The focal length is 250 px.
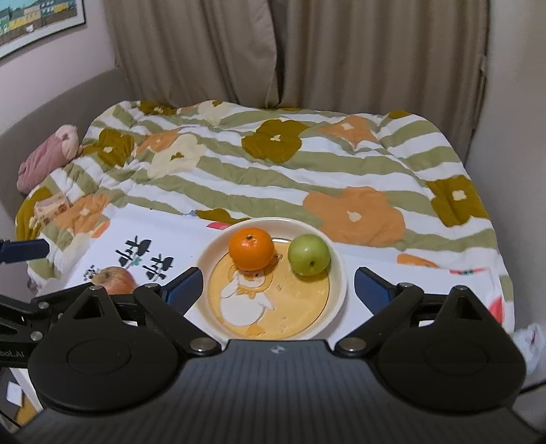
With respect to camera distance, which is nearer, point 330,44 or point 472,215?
point 472,215

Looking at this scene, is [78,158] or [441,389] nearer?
[441,389]

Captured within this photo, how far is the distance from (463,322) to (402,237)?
1.968 ft

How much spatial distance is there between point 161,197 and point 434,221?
852 millimetres

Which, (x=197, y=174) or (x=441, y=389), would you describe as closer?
(x=441, y=389)

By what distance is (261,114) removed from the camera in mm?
1093

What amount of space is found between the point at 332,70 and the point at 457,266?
103.4 centimetres

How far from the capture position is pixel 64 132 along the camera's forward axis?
818mm

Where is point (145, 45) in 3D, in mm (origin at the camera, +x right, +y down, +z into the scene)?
(-811, -1024, 1181)

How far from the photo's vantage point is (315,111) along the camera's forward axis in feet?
3.987

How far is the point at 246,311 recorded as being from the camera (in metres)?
0.300

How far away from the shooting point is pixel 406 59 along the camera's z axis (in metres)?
0.937

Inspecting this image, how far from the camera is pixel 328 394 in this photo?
4.0 cm

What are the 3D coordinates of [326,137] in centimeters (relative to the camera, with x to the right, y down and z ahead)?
(17.7, -25.9, 86.7)

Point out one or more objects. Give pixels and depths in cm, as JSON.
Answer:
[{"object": "cream plate", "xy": [338, 294], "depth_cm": 28.5}, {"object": "red apple", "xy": [117, 279], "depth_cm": 27.8}, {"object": "flowered striped quilt", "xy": [273, 163], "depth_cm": 88.3}, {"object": "green apple", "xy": [309, 254], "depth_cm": 30.9}]

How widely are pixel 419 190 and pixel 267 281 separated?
0.581 meters

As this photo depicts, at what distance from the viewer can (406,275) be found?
32.5 cm

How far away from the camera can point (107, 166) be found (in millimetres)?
931
